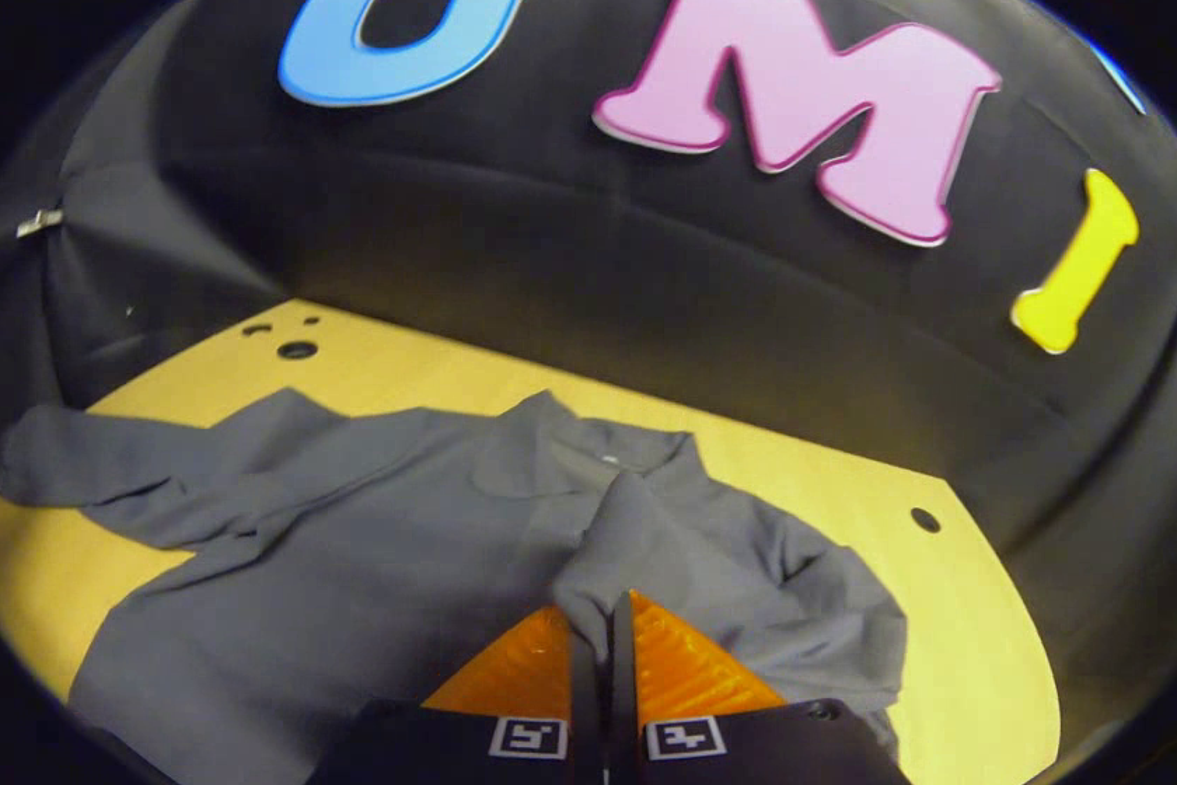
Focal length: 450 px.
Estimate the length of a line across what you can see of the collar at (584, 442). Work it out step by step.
True span ≈ 21.3 cm
Opposite edges: (481, 445), (694, 440)
Apparent span = √((694 − 481)² + (445 − 440)²) = 213 px
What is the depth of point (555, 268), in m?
0.444
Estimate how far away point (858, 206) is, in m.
0.329
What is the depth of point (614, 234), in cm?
40.5
